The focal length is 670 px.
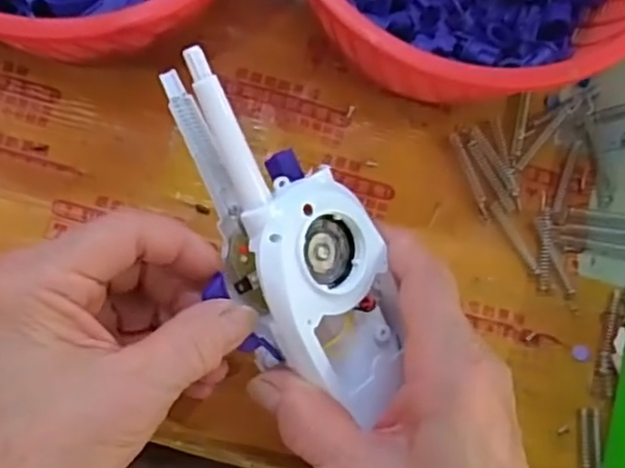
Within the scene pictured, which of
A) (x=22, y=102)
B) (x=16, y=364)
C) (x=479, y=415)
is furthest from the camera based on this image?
(x=22, y=102)

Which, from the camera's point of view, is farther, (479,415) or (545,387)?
(545,387)

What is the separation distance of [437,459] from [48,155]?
0.738 ft

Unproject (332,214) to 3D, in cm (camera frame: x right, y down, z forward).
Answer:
(0.7, -0.7, 25.7)

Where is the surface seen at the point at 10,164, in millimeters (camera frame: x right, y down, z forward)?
(-146, -34, 317)

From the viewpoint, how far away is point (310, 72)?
0.351 m

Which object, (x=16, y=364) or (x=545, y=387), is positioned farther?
(x=545, y=387)

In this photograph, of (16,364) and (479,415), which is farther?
(479,415)

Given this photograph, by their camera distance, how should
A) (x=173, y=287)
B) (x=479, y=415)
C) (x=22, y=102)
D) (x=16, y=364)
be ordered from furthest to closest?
1. (x=22, y=102)
2. (x=173, y=287)
3. (x=479, y=415)
4. (x=16, y=364)

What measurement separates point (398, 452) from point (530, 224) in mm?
157

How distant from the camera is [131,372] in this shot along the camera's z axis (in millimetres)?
211

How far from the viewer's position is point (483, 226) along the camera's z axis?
34.3cm

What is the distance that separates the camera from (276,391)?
25.7cm

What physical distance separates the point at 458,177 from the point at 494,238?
0.116ft

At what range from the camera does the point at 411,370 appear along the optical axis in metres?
0.242

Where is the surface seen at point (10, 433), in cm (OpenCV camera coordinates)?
(-9.3, 6.1, 19.9)

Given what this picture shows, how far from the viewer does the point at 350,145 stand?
345 mm

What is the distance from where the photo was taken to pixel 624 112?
1.202 feet

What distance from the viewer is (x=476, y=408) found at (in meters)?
0.229

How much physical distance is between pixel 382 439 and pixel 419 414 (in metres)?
0.017

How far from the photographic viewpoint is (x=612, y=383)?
0.329 m

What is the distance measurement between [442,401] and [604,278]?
15.6 centimetres
